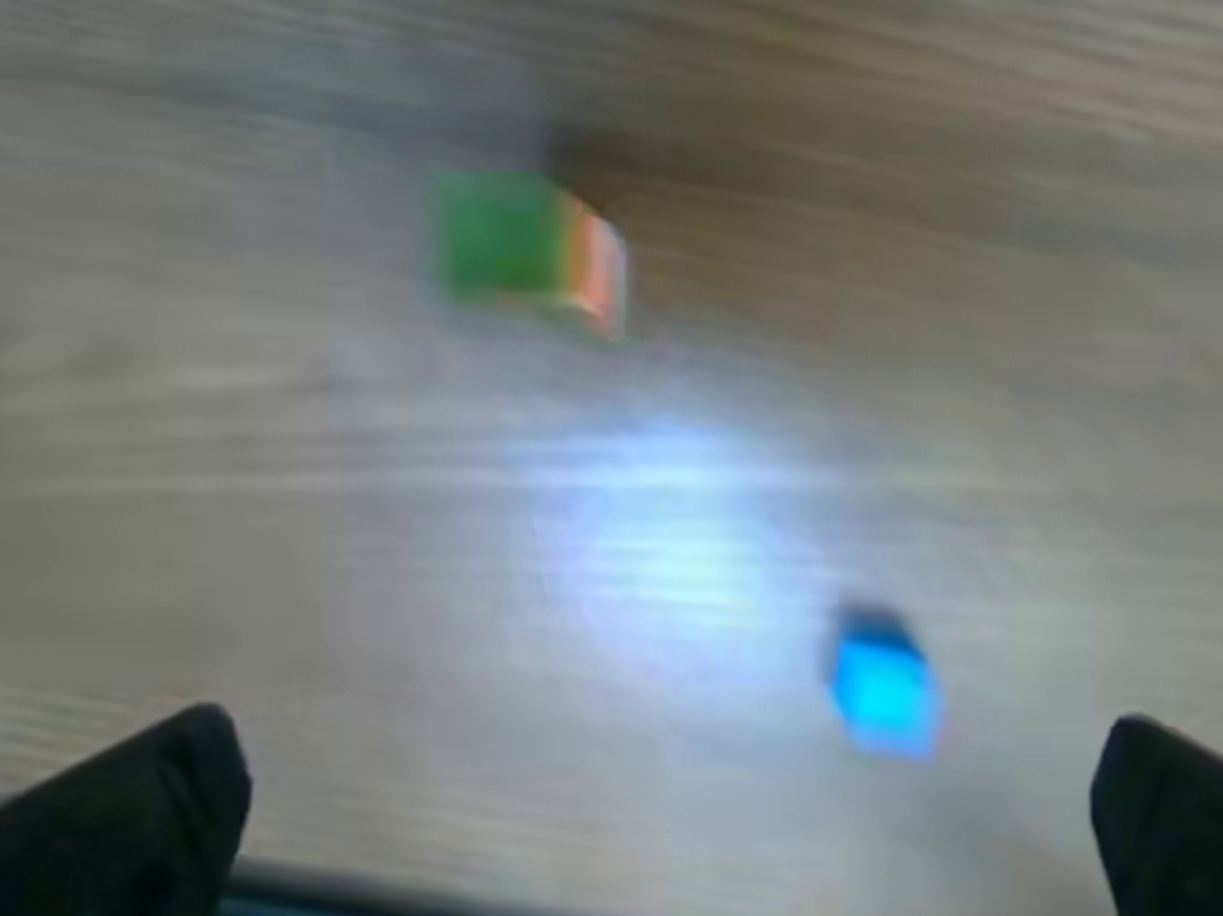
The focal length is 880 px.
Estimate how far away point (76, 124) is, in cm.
28.5
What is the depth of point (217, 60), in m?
0.28
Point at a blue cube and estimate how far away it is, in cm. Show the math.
Location: (882, 679)
Edges: (830, 674), (939, 686)
Size in pixels = sqrt((939 - 830)^2 + (686 - 674)^2) = 110 px
Physical size: about 3.9 cm
Depth = focal length * physical size / size in pixels = 880 * 3.9 / 110 = 31.2 cm
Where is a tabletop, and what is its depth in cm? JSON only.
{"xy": [134, 455], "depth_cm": 31.1}
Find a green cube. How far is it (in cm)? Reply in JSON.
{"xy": [514, 239], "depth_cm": 21.9}
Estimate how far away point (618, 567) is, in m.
0.31
